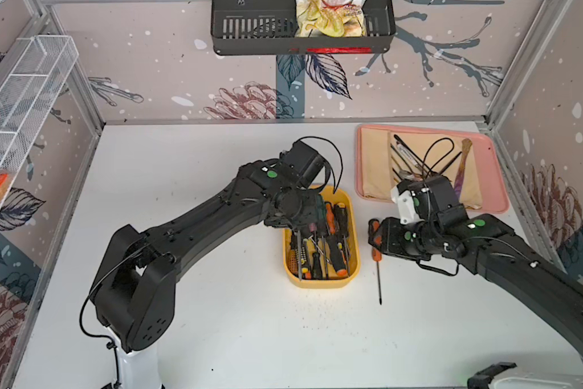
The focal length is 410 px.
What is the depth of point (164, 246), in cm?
49.2
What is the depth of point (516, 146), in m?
1.181
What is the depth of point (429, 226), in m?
0.696
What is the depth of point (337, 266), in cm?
89.1
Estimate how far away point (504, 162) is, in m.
1.172
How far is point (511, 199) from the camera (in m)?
1.068
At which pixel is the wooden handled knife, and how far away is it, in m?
(467, 142), 1.167 m
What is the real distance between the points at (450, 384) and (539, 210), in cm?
54.3
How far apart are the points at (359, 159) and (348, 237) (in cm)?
25.8
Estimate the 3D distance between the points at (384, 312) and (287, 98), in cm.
64.9
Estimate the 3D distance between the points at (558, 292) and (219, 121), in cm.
96.8
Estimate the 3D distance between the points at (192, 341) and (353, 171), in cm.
56.1
